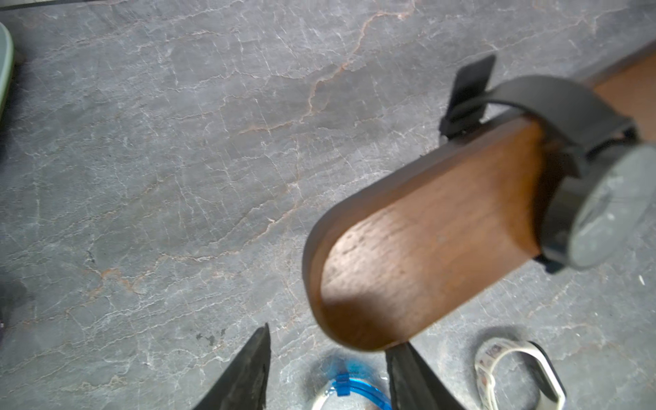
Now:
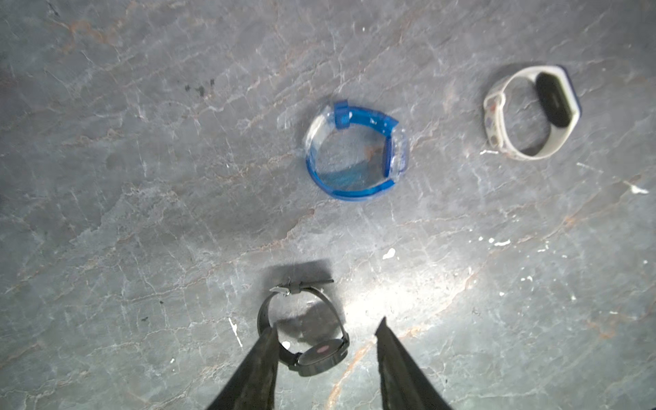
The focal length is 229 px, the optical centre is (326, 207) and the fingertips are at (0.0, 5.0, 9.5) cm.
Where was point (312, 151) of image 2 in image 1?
out of view
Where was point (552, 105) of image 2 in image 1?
[538, 377]
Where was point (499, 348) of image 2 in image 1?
out of view
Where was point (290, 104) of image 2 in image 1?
[294, 357]
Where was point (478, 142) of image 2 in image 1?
[473, 403]
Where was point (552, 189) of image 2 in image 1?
out of view
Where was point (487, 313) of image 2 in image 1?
out of view
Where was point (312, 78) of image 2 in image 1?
[316, 332]
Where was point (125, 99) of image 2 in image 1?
[137, 345]
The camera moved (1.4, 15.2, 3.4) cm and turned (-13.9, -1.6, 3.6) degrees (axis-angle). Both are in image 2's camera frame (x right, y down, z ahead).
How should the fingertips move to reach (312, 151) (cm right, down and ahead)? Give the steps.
Match in image 1: out of view, so can't triangulate
Estimated depth: about 18.0 cm
Right of the camera: about -1.0 cm
Down from the camera: about -4.1 cm
Offset = (right, down, depth) - fingertips = (-1.0, -4.1, 18.0) - (0.0, 5.0, 9.5) = (-1.0, -9.1, 8.5) cm
Between the fingers? no
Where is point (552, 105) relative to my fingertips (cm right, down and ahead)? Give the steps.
Match in image 1: (538, 377)
Lens distortion: small, but non-square pixels can throw off triangulation
Estimated depth: about 18.4 cm
Right of the camera: about 18.2 cm
Down from the camera: about -7.7 cm
Offset = (right, down, depth) - fingertips = (18.2, -7.7, 18.4) - (0.0, 5.0, 9.5) = (18.2, -12.7, 8.9) cm
Between the fingers? no
